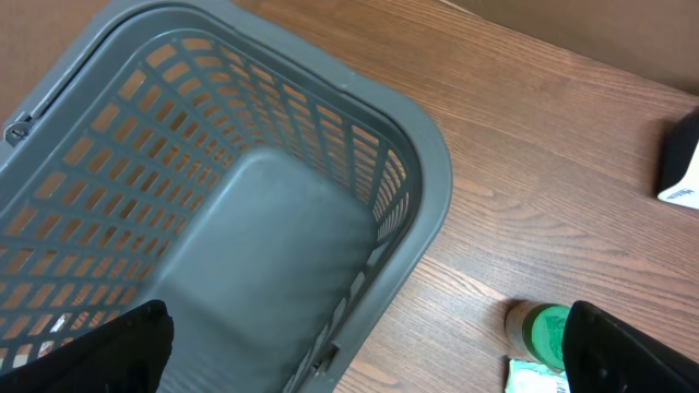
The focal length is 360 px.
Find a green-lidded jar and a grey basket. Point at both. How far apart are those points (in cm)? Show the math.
Green-lidded jar: pixel (535, 321), depth ≈ 37.7 cm
Grey basket: pixel (226, 175), depth ≈ 50.3 cm
Offset across the image ≈ 40.8 cm
Depth offset = 50.3 - 37.7 = 12.6 cm
Distance = √(offset across the image² + depth offset²) = √(40.8² + 12.6²) = 42.7 cm
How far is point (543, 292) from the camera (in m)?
0.462
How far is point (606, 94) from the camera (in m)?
0.516
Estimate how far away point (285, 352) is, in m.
0.450
